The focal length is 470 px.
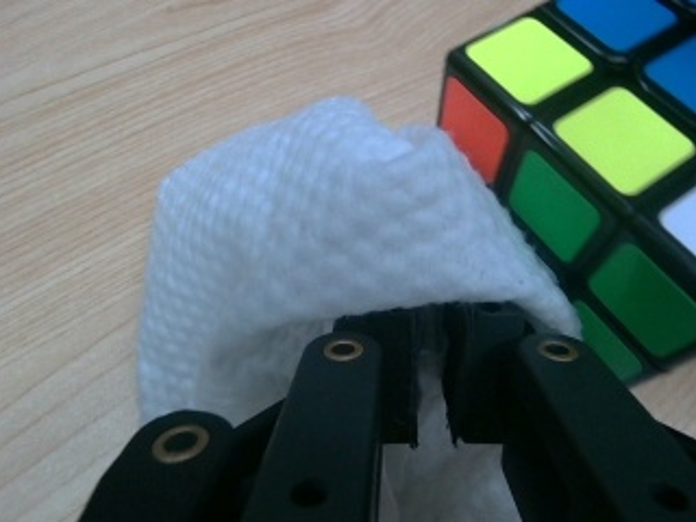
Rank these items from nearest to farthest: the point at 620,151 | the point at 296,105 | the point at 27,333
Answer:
the point at 620,151 < the point at 27,333 < the point at 296,105

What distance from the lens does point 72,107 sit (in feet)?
0.493

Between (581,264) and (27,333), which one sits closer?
(581,264)

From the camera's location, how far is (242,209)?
0.072 meters

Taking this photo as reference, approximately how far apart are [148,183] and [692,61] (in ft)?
0.417

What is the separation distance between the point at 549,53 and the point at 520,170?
1.9 centimetres

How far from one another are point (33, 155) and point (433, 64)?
0.123 metres

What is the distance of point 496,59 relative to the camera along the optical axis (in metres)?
0.069

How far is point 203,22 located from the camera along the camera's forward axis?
165 millimetres

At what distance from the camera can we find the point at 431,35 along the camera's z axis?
0.506 ft

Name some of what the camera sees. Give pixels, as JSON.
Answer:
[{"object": "folded white cloth", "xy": [320, 238]}]

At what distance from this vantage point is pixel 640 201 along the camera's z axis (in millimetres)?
57

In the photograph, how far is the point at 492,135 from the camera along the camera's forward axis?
71mm

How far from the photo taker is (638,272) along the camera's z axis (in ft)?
0.193

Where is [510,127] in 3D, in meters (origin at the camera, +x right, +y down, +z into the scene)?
(0.023, -0.019, 0.067)

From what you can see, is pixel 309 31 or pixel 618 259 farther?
pixel 309 31

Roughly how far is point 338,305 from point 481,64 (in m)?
0.042

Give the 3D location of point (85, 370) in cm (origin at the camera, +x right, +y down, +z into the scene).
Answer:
(-6.0, 2.5, 11.2)
